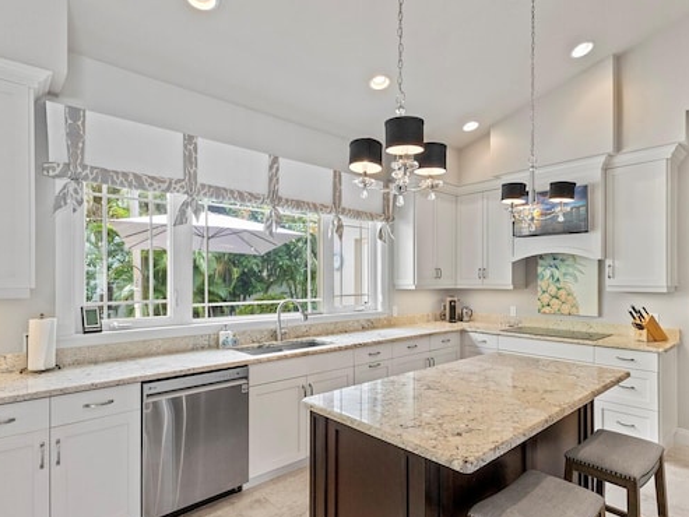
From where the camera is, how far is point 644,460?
6.09 feet

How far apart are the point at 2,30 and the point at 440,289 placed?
4.50 m

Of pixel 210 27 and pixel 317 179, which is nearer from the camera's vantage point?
pixel 210 27

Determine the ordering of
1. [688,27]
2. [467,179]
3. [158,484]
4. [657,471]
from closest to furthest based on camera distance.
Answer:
[657,471] → [158,484] → [688,27] → [467,179]

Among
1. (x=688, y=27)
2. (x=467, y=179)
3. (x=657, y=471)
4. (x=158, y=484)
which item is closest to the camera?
(x=657, y=471)

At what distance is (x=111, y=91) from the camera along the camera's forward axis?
120 inches

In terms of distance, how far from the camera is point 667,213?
3.39 metres

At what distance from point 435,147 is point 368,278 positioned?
277cm

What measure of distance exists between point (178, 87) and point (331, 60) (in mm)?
1173

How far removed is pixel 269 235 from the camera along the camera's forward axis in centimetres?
393

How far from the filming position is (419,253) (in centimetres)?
467

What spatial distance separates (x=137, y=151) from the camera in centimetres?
306

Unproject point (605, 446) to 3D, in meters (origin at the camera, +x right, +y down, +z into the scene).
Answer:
(1.29, 0.92, 1.99)

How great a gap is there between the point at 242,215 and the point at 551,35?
3037 mm

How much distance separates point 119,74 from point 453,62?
257 cm

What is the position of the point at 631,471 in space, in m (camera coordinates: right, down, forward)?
(1.28, 0.95, 1.79)

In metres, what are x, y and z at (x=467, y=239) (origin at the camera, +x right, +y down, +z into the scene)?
(1.48, -0.23, 4.95)

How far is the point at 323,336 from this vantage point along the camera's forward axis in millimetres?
4083

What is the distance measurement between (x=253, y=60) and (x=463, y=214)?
9.66 ft

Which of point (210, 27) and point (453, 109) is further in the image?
point (453, 109)

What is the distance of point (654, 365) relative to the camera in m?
3.14

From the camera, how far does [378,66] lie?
3436mm
